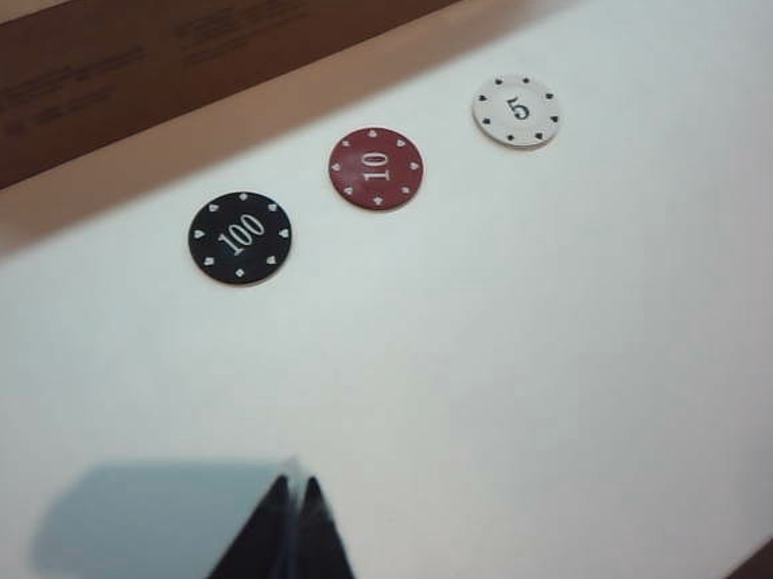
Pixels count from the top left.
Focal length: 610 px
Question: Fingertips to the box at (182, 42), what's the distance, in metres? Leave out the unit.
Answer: 0.183

